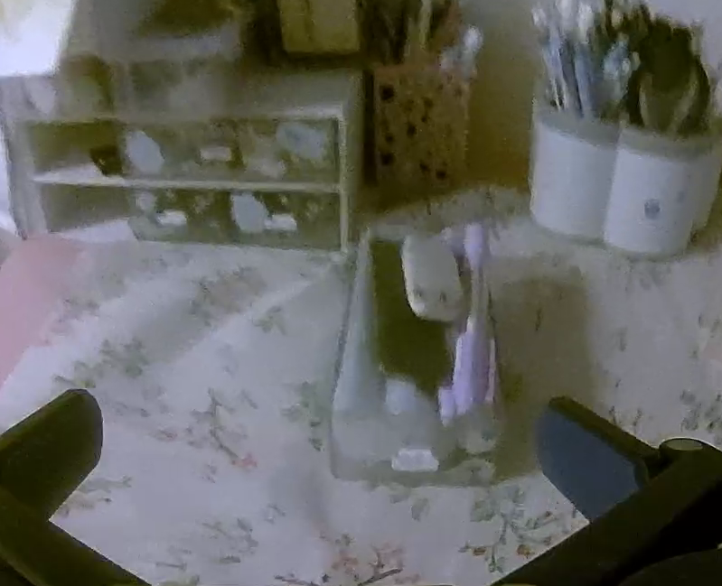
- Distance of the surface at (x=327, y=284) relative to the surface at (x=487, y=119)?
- ~22.3 cm
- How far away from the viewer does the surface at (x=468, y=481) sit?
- ~28.9 cm
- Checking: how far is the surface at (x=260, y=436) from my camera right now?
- ~31.3 cm
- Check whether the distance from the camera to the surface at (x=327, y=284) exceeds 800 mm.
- No
